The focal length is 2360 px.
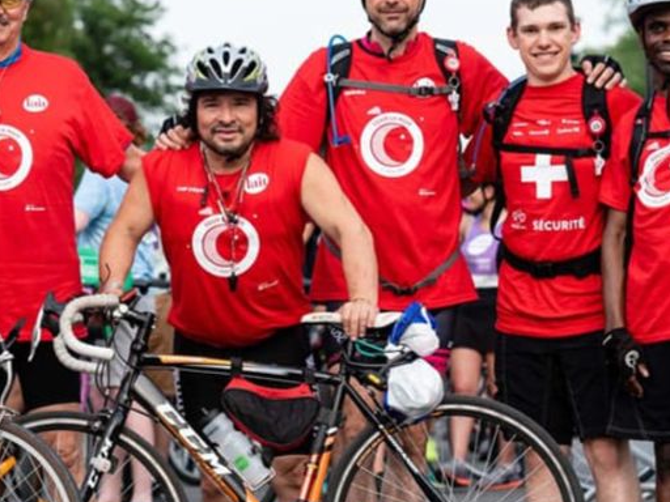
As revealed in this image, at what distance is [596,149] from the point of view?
7830mm

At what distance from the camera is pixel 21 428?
22.9 ft

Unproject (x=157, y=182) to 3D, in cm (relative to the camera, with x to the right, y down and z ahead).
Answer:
(-58, -23, 774)

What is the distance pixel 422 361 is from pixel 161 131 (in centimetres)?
123

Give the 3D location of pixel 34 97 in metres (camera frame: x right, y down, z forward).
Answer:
(-1.00, -0.51, 7.84)

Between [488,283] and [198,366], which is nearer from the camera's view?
[198,366]

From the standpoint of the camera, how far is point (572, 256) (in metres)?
7.87

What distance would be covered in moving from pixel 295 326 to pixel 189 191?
1.91ft

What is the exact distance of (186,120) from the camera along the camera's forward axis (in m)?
7.75

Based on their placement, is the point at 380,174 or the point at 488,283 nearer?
the point at 380,174

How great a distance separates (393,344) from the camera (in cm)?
739

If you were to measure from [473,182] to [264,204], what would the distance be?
91cm

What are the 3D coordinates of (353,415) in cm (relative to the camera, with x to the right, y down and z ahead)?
(6, 54, 778)

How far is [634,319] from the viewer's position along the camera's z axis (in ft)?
25.3

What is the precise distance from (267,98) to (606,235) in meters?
1.20

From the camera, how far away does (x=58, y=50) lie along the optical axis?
2226 inches

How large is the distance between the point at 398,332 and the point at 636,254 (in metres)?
0.87

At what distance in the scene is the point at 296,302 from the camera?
7792 mm

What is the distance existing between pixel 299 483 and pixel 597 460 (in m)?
1.02

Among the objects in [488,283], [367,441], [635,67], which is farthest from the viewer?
[635,67]

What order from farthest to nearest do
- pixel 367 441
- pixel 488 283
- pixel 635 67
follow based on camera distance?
1. pixel 635 67
2. pixel 488 283
3. pixel 367 441

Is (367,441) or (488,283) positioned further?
(488,283)

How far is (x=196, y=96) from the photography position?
7.62 m
